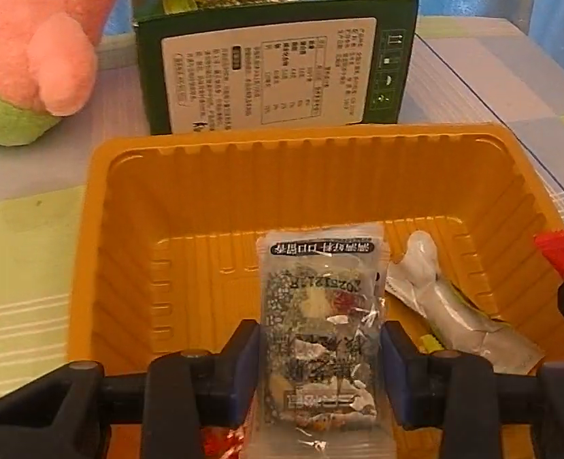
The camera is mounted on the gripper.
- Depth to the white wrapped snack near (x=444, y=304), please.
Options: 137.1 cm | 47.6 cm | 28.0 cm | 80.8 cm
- 28.0 cm
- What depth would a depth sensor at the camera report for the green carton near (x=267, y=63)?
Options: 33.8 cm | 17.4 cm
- 33.8 cm
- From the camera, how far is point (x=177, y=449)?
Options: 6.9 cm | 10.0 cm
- 6.9 cm
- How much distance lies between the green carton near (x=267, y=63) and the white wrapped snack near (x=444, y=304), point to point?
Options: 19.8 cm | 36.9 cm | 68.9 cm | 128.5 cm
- 19.8 cm
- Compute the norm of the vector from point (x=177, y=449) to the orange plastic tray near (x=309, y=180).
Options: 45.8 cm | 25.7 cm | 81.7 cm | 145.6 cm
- 25.7 cm
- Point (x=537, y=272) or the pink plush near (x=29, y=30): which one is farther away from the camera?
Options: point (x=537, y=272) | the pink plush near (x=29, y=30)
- the pink plush near (x=29, y=30)
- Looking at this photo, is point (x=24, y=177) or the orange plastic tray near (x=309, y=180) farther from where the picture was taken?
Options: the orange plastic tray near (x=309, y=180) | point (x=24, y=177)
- point (x=24, y=177)
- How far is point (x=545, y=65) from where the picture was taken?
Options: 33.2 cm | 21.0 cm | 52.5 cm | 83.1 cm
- 52.5 cm
